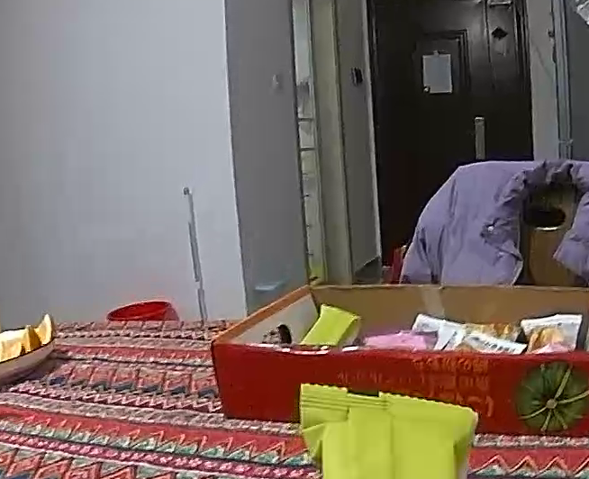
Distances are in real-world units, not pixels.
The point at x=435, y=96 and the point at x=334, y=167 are 1.04m apart.
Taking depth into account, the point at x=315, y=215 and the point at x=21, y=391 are 3.55m apart.
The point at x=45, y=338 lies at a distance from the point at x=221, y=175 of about 2.36m.
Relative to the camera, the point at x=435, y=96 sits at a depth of 4.89m.
